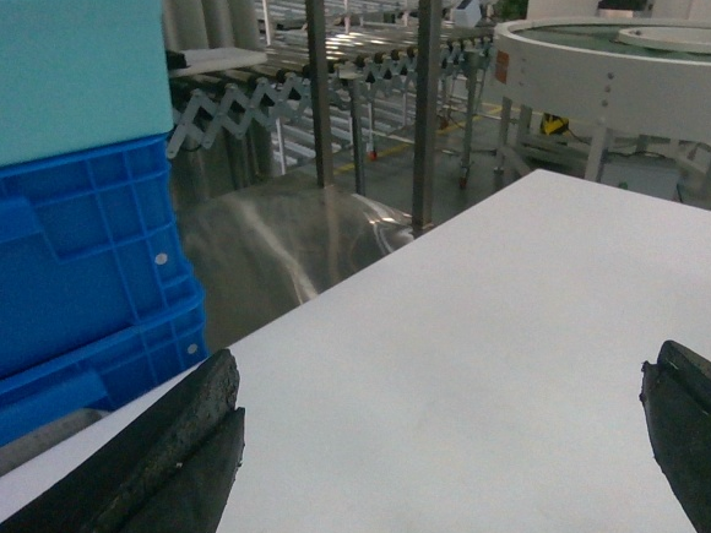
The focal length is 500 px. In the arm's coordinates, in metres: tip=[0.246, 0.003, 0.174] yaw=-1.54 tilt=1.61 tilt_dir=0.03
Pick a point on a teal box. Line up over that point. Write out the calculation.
Teal box: at (74, 61)
Spot straight below the gripper: below the image
Error right in the image ≈ -0.233 m
Error up in the image ≈ 0.285 m
Image right, in the arm's axes = (cos(yaw), sin(yaw)) = (cos(-1.54), sin(-1.54)) = (0.031, -1.000)
Image up, in the arm's axes = (-sin(yaw), cos(yaw)) = (1.000, 0.031)
Move = error right * image right + error up * image up = -0.233 * (0.031, -1.000) + 0.285 * (1.000, 0.031) = (0.278, 0.242) m
New position = tip + move = (0.246, 0.003) + (0.278, 0.242) = (0.524, 0.245) m
Length of the move = sqrt(0.278^2 + 0.242^2) = 0.369 m
Lined up already (within 0.02 m)? 0.369 >= 0.02, so no
